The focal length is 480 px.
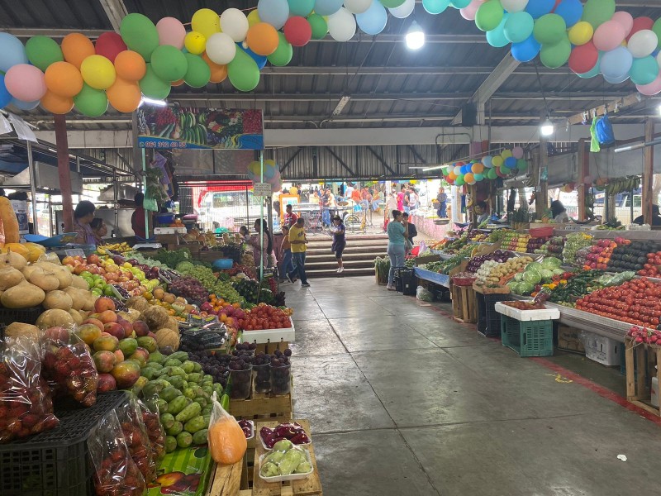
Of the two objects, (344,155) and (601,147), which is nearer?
(601,147)

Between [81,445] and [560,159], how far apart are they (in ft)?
42.4

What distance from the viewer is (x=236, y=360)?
3543 millimetres

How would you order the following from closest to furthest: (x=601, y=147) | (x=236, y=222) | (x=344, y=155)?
(x=601, y=147)
(x=344, y=155)
(x=236, y=222)

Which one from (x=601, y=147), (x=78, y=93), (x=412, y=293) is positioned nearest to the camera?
(x=78, y=93)

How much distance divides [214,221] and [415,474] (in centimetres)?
1918

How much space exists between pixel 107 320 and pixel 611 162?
11779 millimetres

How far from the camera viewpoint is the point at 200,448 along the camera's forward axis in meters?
2.44

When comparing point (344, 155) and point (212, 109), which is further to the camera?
point (344, 155)

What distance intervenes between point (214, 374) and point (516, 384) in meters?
3.42

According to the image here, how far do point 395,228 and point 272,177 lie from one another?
10.9 ft

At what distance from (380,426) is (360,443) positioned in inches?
14.4

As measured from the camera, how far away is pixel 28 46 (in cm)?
479

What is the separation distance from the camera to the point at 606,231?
7277mm

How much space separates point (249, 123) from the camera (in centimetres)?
795

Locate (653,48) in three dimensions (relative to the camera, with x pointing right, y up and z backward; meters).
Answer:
(3.85, 2.38, -5.73)

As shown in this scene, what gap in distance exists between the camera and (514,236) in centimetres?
945

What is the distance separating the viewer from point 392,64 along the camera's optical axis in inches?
454

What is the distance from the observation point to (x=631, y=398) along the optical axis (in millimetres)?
4586

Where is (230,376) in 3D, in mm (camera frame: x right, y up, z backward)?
(-702, -906, -3391)

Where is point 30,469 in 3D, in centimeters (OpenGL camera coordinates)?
(-100, -74, -161)

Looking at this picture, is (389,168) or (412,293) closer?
(412,293)

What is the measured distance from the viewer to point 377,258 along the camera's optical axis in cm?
1416
